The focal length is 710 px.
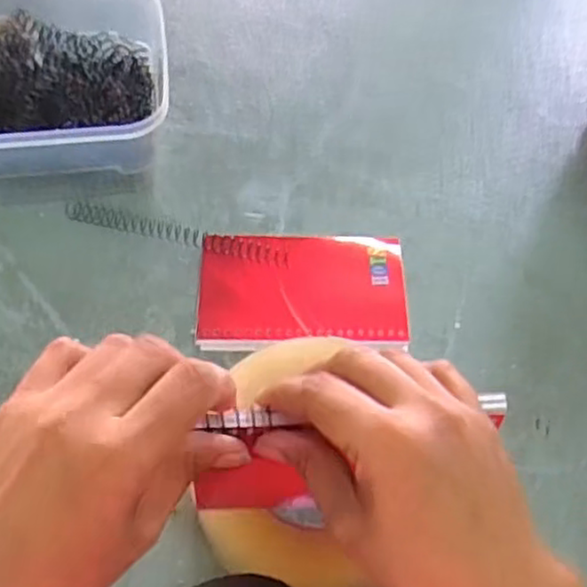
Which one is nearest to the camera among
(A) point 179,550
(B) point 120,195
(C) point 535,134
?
(A) point 179,550

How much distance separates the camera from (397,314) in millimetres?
450

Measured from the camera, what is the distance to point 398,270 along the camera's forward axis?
0.469 metres

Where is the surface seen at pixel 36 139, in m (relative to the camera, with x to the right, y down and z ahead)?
(-0.161, -0.096, 0.449)

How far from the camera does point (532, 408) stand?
429 millimetres

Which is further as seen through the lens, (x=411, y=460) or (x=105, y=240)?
(x=105, y=240)

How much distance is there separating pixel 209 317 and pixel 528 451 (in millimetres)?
210

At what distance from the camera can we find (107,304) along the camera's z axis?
18.16 inches

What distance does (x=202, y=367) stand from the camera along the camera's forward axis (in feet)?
0.816

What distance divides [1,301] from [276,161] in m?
0.217

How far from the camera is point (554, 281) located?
1.577ft

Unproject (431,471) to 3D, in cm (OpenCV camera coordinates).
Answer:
(4.5, 5.8, 23.1)

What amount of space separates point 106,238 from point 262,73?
0.197m

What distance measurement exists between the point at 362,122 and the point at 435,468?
379mm

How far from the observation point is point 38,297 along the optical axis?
0.463 metres

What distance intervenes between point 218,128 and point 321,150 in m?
0.082

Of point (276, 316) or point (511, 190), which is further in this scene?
point (511, 190)

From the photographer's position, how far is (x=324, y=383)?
25.7cm

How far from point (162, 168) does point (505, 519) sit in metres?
0.370

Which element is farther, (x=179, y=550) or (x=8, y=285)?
(x=8, y=285)

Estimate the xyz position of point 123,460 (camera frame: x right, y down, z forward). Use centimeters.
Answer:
(-5.5, 5.4, 23.0)

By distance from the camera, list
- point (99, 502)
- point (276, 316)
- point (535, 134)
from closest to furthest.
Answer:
point (99, 502)
point (276, 316)
point (535, 134)

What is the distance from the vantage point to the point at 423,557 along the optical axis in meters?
0.228
